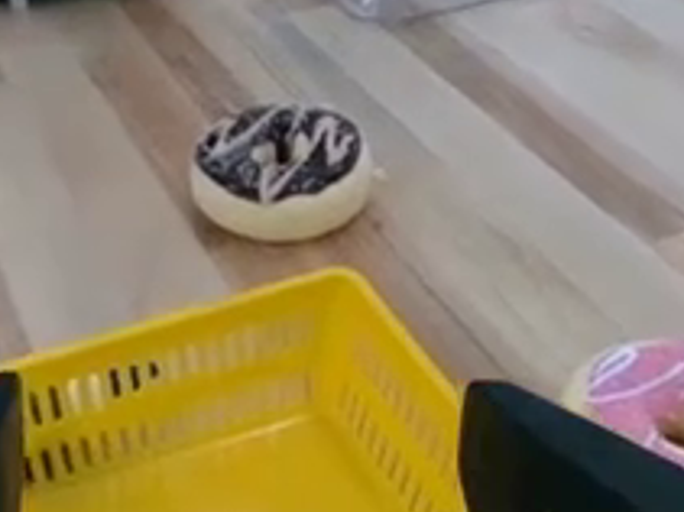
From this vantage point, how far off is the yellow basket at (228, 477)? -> That's 374 mm.
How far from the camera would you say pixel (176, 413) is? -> Approximately 369 mm.
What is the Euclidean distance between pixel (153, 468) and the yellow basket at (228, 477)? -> Around 27 mm.
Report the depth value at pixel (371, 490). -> I'd estimate 371 mm.
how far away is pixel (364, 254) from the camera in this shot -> Roughly 477 mm from the viewpoint.
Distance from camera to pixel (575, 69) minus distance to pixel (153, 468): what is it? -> Pixel (575, 69) is farther by 241 mm.
